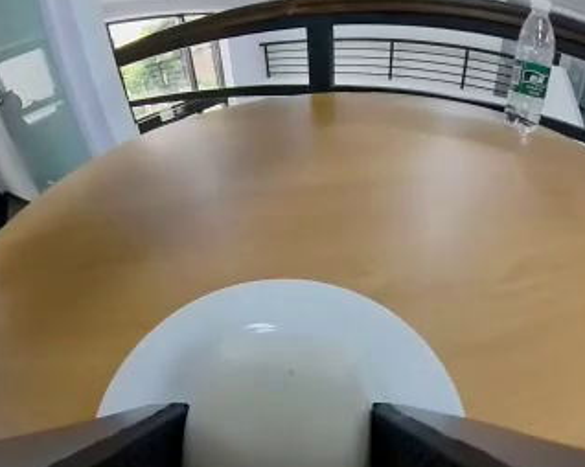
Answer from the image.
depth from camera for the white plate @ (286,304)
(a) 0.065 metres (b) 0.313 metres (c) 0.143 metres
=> (c) 0.143 metres
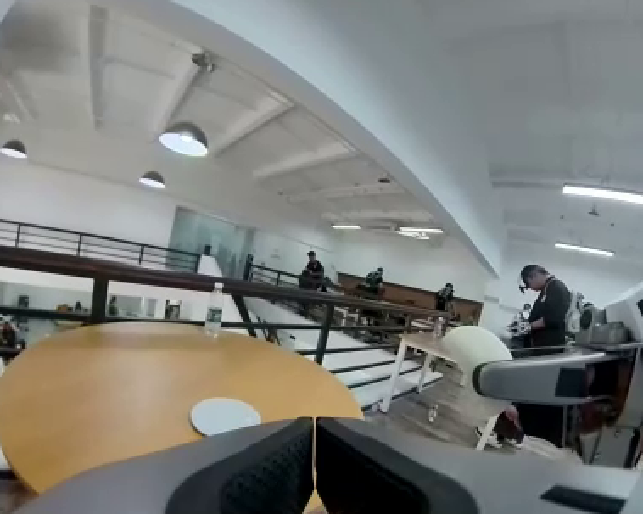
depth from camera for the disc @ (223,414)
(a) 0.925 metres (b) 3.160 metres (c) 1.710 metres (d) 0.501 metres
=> (d) 0.501 metres
